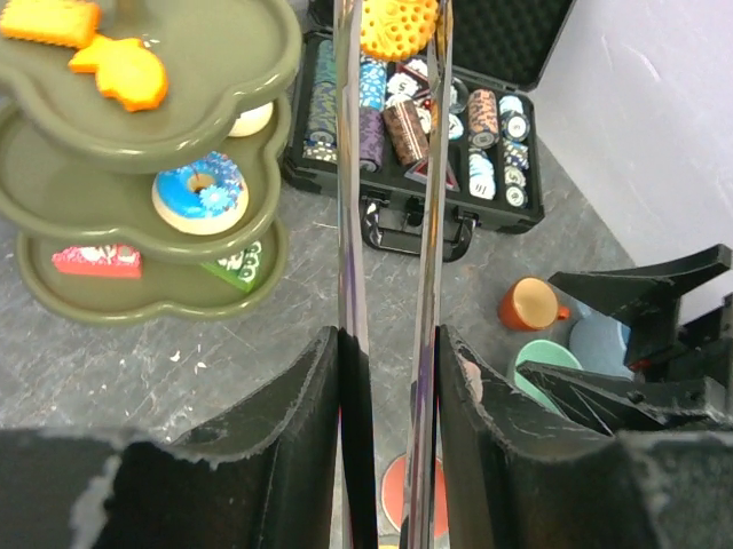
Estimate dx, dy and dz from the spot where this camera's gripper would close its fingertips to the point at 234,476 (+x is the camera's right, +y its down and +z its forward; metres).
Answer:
(-0.018, -0.002, -0.106)

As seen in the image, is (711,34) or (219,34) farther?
(711,34)

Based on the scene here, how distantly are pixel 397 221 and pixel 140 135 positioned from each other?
1.193ft

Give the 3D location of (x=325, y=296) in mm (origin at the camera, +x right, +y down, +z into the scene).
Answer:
(-45, 25, 556)

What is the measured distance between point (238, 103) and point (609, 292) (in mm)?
297

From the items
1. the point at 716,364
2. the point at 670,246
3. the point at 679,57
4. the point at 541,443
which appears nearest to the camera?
the point at 541,443

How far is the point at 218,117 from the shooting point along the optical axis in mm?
300

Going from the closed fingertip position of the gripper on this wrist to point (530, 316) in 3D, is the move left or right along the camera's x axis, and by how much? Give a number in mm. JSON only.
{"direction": "right", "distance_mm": 183}

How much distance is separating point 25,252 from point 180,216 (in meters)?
0.202

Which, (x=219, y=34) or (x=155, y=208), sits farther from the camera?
(x=155, y=208)

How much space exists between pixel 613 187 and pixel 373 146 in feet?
1.344

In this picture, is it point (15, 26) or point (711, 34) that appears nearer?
point (15, 26)

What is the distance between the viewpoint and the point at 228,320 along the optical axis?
0.516 meters

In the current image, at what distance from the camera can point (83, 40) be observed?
29.0cm

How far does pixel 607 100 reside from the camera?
0.686 m

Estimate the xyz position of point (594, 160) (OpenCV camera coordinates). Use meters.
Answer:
(0.353, -0.176, 0.744)

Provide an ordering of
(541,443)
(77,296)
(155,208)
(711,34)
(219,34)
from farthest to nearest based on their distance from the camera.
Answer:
1. (711,34)
2. (77,296)
3. (155,208)
4. (219,34)
5. (541,443)

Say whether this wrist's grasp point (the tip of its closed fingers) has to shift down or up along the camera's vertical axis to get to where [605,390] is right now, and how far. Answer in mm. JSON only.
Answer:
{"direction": "down", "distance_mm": 55}

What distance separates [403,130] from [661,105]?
0.357 m

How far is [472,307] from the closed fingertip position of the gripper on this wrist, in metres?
0.473

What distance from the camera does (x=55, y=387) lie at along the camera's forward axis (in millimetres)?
452

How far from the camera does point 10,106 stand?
1.249 feet

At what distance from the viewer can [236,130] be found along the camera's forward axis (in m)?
0.419

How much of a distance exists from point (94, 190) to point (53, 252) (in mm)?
138

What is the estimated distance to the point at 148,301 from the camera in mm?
493

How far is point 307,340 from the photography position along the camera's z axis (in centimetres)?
53.2

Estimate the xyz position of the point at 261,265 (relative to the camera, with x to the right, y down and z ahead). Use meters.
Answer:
(-0.111, -0.009, 0.535)
